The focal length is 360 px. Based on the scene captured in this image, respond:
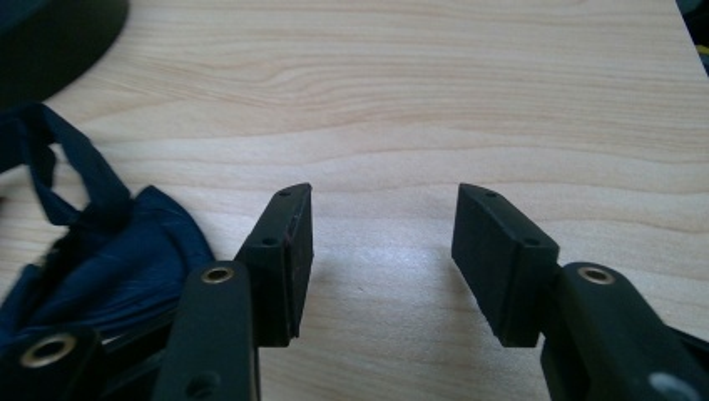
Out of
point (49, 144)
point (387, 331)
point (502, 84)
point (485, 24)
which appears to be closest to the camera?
point (387, 331)

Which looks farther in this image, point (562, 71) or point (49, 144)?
point (562, 71)

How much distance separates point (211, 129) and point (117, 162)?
1.50 inches

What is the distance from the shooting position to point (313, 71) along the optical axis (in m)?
0.162

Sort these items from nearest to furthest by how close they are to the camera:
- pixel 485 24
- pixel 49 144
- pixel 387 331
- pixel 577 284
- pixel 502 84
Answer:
1. pixel 577 284
2. pixel 387 331
3. pixel 49 144
4. pixel 502 84
5. pixel 485 24

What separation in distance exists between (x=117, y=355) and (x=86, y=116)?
0.138 meters

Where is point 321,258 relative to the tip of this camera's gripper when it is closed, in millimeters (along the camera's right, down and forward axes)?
(-19, 12, 5)

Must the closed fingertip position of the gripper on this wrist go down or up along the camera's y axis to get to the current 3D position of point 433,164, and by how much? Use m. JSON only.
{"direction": "up", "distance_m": 0.020}

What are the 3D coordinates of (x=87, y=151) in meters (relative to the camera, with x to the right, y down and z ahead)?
(-0.089, -0.016, 0.120)

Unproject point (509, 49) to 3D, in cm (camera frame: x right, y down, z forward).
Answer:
(7.0, -6.8, 16.3)

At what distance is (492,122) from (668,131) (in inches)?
2.54

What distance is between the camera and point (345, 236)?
121mm

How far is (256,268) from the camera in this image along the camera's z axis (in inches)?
2.79

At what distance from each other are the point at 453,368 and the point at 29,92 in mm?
200

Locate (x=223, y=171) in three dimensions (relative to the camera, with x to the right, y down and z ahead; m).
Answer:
(-0.049, -0.011, 0.137)

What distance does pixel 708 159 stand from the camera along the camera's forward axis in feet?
0.424

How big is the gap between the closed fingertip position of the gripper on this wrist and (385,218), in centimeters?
1.1

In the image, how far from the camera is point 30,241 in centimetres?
12.6

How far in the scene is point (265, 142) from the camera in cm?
14.3

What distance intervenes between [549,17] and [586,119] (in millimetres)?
65

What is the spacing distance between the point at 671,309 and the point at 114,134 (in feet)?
0.673

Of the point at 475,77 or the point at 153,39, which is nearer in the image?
the point at 475,77

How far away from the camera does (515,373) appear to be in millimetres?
98

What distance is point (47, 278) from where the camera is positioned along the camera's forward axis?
10.3 centimetres

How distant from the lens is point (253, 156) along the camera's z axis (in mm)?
140

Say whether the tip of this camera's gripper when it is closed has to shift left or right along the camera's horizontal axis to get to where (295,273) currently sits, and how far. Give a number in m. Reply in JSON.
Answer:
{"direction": "left", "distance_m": 0.021}
